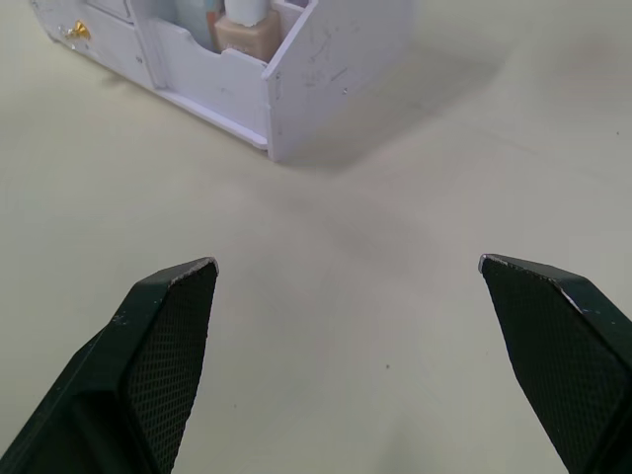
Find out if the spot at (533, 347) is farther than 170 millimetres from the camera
No.
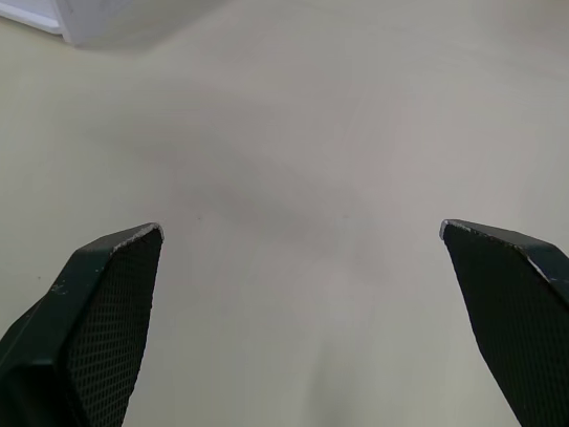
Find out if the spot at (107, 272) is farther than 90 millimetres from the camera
No.
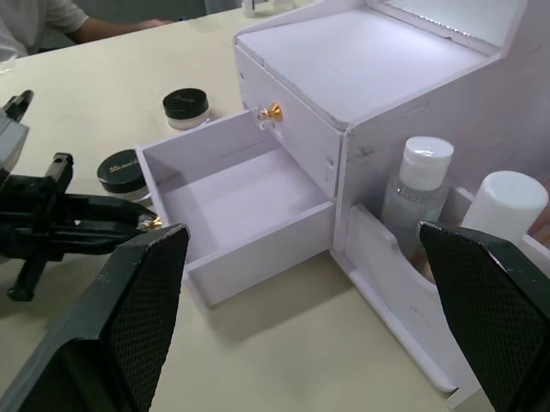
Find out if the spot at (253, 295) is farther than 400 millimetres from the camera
No.
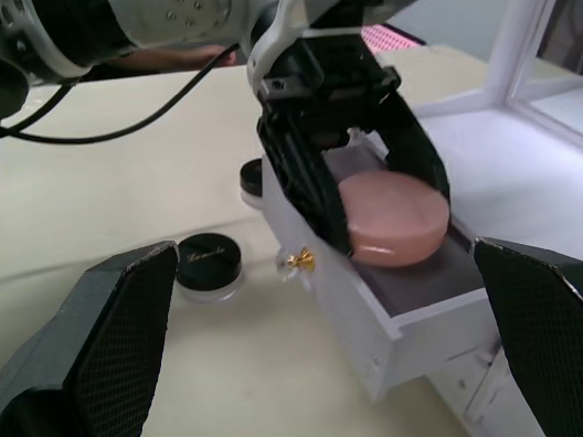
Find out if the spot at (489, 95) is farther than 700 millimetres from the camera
No.
